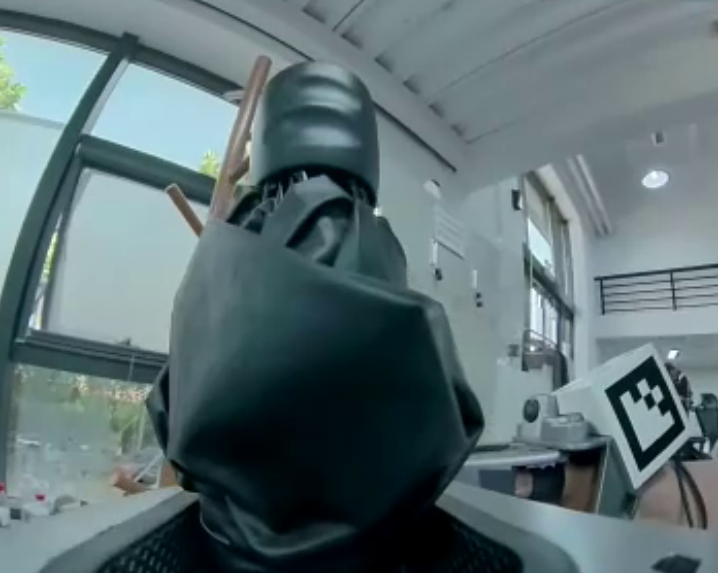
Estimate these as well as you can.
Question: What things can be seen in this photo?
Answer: There is a large dark draped object with a cylindrical top, brown sticks, windows, a square marker, a railing and a ceiling light.

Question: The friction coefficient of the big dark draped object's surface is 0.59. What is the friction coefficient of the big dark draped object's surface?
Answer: It is 0.59.

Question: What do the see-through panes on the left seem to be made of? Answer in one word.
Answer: Glass

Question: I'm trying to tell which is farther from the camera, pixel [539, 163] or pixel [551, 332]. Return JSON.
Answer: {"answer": "pixel [551, 332]"}

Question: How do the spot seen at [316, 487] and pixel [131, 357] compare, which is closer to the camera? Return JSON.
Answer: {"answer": "spot seen at [316, 487]"}

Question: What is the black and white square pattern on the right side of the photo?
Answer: It is a printed square marker, like those used for camera tracking.

